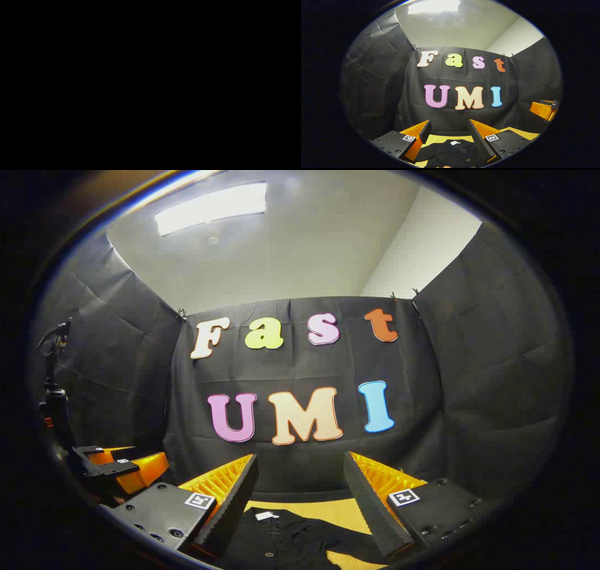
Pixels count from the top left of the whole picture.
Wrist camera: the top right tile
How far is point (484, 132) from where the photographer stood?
0.086 m

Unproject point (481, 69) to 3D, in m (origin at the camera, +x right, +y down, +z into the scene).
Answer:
(0.405, -0.221, 0.867)

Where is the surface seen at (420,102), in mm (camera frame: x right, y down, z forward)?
(-348, 231, 803)

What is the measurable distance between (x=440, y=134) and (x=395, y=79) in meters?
0.889

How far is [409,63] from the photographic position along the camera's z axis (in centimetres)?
93.6

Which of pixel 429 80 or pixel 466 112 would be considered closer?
pixel 466 112

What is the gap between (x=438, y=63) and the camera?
0.924 metres

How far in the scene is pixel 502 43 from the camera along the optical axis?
1.301 m

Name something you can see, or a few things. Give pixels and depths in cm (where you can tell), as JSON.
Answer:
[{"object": "small white tag", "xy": [454, 142]}, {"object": "yellow table", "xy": [437, 139], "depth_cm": 49.1}, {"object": "black garment", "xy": [454, 151]}]

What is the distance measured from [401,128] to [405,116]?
8.16 inches

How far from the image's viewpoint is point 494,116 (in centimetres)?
69.9

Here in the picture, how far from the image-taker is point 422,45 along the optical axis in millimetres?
2098

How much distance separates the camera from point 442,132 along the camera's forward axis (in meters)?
0.690

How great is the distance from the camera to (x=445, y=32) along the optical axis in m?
1.541

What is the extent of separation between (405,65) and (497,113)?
4.611 ft

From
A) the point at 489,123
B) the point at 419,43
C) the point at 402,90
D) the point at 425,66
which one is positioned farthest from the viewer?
the point at 419,43

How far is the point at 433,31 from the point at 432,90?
1901 millimetres
